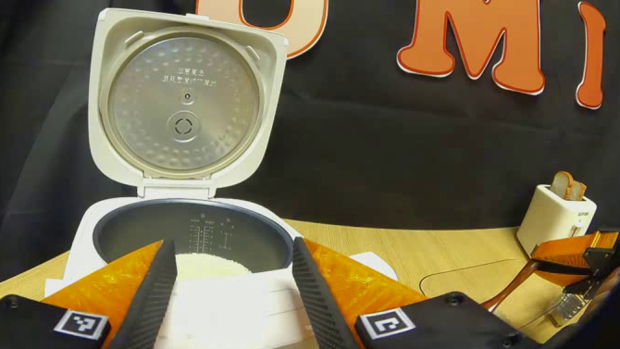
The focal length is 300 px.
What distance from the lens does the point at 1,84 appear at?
318 mm

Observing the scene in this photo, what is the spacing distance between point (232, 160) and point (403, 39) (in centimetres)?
40.6

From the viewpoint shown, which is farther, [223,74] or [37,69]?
[37,69]

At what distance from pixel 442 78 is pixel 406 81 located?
0.255ft

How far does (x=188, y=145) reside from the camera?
0.363m

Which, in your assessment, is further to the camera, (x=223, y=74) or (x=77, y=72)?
(x=77, y=72)

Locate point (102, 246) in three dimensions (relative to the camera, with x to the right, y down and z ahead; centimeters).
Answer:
(-19.2, 9.2, 23.2)

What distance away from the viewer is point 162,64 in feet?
0.943

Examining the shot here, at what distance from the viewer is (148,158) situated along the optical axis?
1.118ft

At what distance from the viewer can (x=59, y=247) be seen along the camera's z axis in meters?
0.540

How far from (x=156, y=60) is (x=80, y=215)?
573mm

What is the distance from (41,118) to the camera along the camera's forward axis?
0.442m

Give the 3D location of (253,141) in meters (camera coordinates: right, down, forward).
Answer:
(-0.080, -0.053, 0.408)

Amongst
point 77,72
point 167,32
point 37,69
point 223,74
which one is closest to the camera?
point 167,32

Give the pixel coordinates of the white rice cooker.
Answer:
(195, 297)

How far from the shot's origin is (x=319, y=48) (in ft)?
1.721

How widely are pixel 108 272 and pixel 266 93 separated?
0.329 metres

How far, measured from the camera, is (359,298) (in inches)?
4.18
